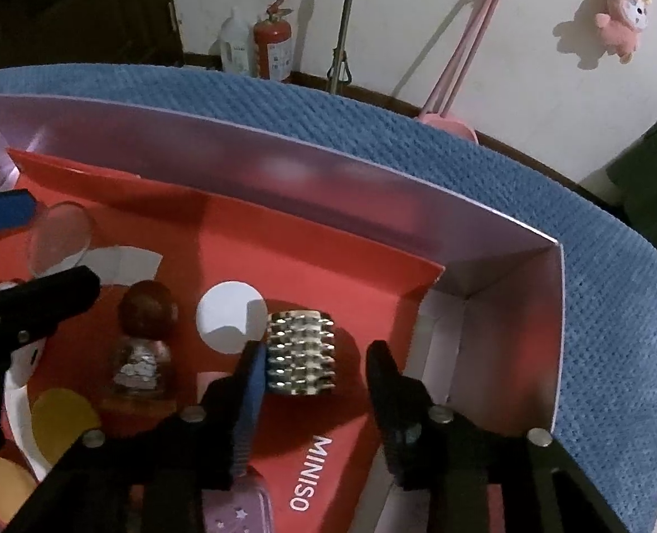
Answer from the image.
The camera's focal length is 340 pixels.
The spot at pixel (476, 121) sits 43 inches from the camera.
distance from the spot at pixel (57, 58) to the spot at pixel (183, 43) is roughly 26 inches
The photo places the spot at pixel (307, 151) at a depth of 4 inches.
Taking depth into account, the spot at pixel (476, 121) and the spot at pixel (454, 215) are 48 inches apart.
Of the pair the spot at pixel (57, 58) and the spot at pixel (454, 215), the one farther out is the spot at pixel (57, 58).
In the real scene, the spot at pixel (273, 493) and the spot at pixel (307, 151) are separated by 5 inches, point to point.
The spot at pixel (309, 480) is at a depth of 5 inches.
